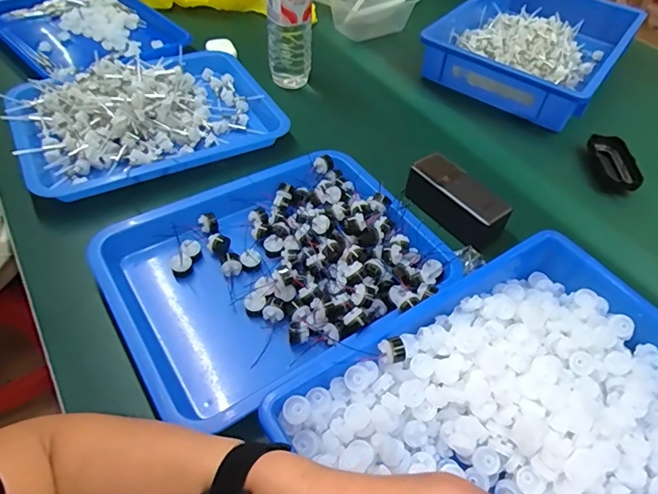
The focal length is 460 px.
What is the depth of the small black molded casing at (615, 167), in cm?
67.3
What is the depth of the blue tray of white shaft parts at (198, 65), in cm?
62.7
